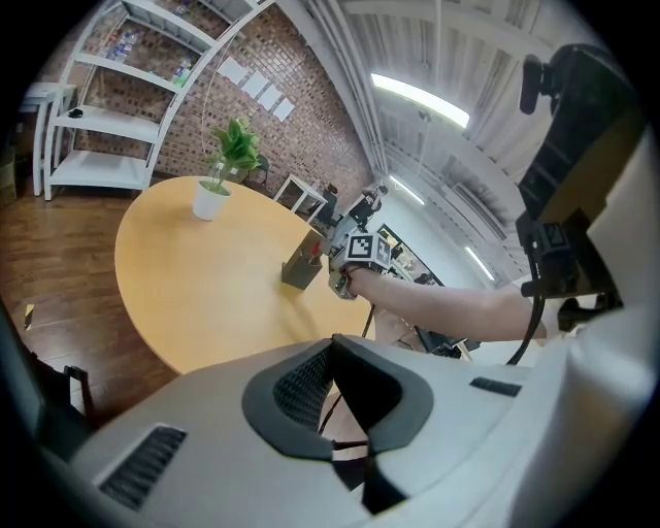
depth of point [246, 350]
(in metres)

0.23

Could you work out the distance between point [323, 228] and point [465, 219], in metres?

3.23

Could you check which is nearer to the camera, point [329, 194] or point [274, 194]?

point [274, 194]

How far off is point [465, 219] from whoever took this picture, in metres?

2.75

What depth would a depth sensor at the camera report for point [394, 147], in metres?

2.89

